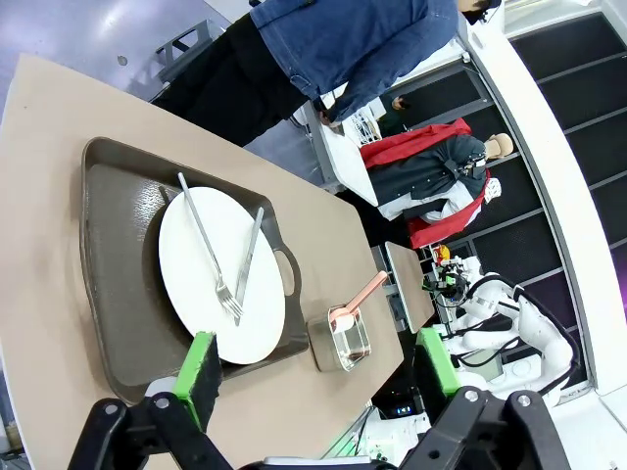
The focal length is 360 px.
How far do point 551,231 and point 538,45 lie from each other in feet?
8.793

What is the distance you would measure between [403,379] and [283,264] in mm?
1856

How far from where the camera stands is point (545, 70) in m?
3.794

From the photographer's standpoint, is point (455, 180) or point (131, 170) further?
point (455, 180)

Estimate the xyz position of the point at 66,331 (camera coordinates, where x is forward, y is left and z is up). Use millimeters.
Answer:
(263, 225, -83)

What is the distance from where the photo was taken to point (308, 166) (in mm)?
2972

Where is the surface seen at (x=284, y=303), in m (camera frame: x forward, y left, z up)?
(0.583, 0.046, -0.104)

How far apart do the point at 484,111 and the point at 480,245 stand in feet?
6.226

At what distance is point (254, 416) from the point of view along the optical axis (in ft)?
1.456

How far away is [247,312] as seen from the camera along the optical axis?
1.643ft

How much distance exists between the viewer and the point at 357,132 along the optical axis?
2.022m

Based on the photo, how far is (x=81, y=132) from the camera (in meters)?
0.344

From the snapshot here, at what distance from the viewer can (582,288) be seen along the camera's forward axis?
3.507m

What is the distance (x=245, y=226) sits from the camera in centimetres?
56.5

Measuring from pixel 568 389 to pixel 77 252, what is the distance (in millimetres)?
5103

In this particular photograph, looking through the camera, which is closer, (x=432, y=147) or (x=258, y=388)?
(x=258, y=388)

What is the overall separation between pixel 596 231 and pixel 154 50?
16.145 ft

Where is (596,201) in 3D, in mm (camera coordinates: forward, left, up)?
(3493, -3615, 501)

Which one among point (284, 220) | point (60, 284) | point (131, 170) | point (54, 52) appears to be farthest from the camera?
point (54, 52)

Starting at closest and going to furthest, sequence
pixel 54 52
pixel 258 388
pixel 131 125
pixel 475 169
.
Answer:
1. pixel 131 125
2. pixel 258 388
3. pixel 54 52
4. pixel 475 169

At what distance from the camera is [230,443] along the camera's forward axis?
387 millimetres

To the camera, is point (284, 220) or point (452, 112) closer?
point (284, 220)

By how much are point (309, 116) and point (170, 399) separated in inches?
54.95
